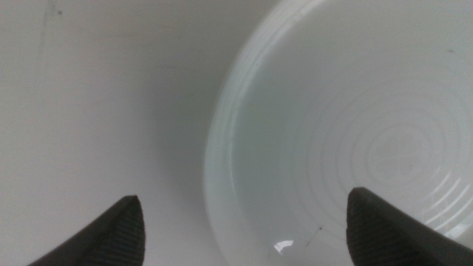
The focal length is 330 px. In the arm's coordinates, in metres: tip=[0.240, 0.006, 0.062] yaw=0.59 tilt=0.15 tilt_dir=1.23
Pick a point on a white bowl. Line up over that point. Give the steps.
White bowl: at (347, 140)
Going straight down, the gripper lands at: (234, 177)
Offset right in the image ≈ 0.052 m
Offset up in the image ≈ 0.016 m
Image right, in the arm's axes = (cos(yaw), sin(yaw)) = (cos(0.59), sin(0.59)) = (0.831, 0.556)
Image up, in the arm's axes = (-sin(yaw), cos(yaw)) = (-0.556, 0.831)
Move = offset right × image right + offset up × image up = 0.052 × (0.831, 0.556) + 0.016 × (-0.556, 0.831) = (0.034, 0.042) m
New position = tip + move = (0.240, 0.006) + (0.034, 0.042) = (0.274, 0.048) m
Length of the move = √(0.034² + 0.042²) = 0.054 m
Lined up before the move (within 0.02 m)? 0.054 ≥ 0.02, so no
